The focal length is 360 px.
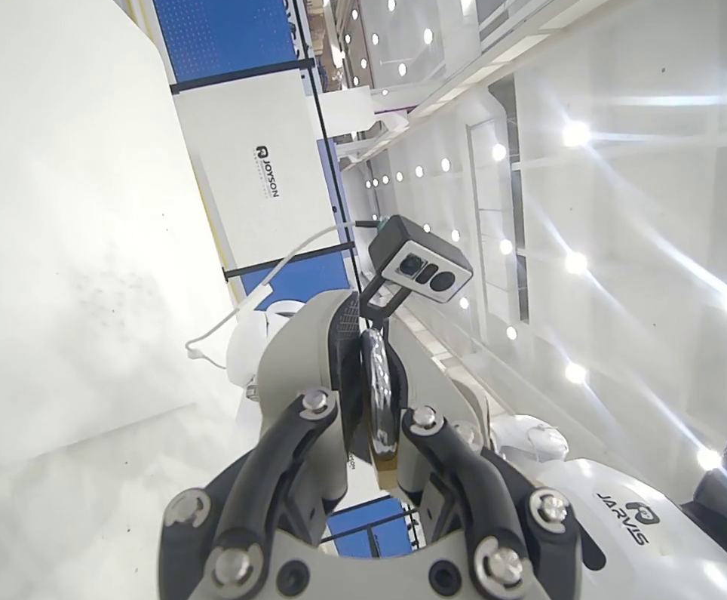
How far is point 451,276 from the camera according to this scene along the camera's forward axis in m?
0.246

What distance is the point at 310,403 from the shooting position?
8.8 centimetres

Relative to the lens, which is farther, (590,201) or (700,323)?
(590,201)

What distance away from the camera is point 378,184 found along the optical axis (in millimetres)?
7246

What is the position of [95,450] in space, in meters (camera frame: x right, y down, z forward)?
(-0.186, 0.103, 0.241)

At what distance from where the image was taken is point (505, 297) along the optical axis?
567.4 centimetres

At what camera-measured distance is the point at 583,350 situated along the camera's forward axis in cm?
450.4

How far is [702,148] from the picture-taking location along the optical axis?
2895mm

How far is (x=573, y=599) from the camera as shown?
56mm

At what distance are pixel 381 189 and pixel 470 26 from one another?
311.2 centimetres

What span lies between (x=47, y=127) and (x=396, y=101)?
6373 millimetres

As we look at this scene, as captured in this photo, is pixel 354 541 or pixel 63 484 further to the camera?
pixel 354 541

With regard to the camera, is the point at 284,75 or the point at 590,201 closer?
the point at 284,75

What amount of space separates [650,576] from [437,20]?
6483 millimetres

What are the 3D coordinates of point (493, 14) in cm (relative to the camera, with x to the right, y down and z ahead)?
(152.6, -335.9, 426.4)

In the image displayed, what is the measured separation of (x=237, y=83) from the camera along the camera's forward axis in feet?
9.611

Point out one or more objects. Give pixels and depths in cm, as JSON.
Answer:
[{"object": "white wall panel", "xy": [268, 171], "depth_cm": 312.2}]

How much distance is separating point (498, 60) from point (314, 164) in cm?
271.9
